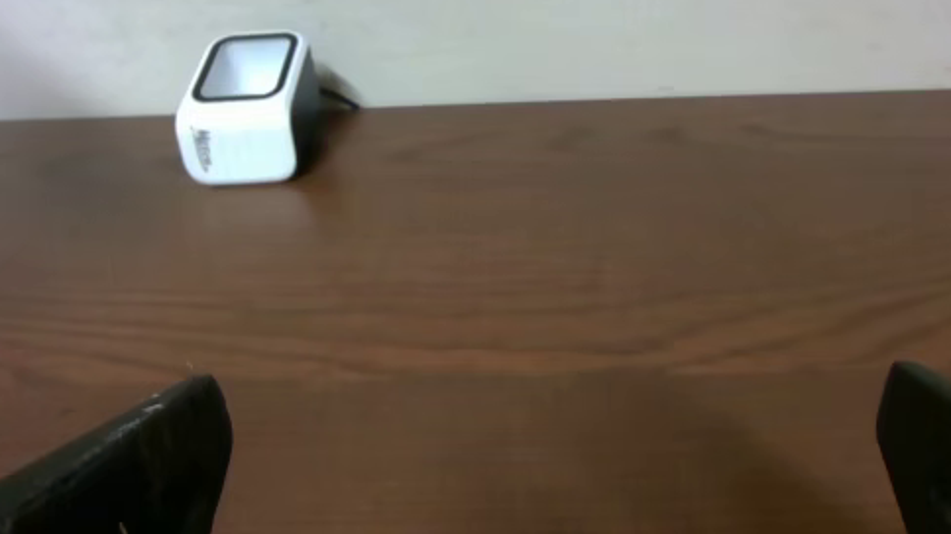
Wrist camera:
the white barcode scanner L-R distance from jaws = left 22.1 cm
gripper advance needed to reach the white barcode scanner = 38.2 cm
